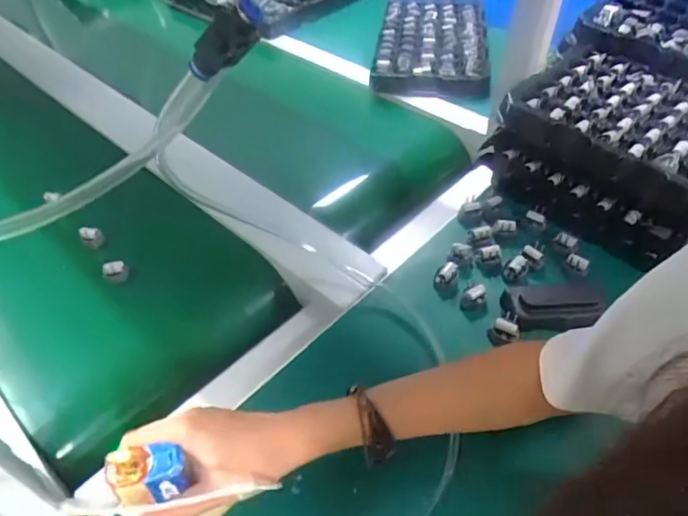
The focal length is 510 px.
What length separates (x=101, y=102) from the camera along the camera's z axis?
933 mm

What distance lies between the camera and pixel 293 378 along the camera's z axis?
20.10 inches

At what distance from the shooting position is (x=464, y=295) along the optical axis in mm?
550

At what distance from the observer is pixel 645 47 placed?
662mm

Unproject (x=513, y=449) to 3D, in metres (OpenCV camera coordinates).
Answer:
(0.141, 0.160, 0.426)

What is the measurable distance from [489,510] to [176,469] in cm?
24.9

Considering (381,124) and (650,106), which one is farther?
(381,124)

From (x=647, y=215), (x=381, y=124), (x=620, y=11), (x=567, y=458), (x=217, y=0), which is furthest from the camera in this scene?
(x=217, y=0)

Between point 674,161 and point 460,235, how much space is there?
0.234m

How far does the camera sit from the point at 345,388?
0.518 m

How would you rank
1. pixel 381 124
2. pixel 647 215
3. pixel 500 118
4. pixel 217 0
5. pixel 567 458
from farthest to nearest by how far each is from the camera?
pixel 217 0, pixel 381 124, pixel 500 118, pixel 647 215, pixel 567 458

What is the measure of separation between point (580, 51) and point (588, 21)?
6.2 centimetres

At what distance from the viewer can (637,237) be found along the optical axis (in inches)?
22.35

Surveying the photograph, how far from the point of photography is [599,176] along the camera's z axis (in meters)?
0.571

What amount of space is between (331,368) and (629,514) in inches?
10.91

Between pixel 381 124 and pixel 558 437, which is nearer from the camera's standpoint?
pixel 558 437

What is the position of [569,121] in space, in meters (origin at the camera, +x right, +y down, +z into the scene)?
(0.259, -0.157, 0.588)

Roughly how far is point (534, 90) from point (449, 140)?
0.668 ft

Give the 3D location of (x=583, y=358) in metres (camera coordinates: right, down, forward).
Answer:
(0.167, 0.070, 0.356)

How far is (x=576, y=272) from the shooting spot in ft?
1.878

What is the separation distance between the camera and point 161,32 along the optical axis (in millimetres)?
1574

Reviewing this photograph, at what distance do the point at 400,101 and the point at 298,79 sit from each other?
0.607 ft

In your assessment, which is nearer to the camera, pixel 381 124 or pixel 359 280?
pixel 359 280
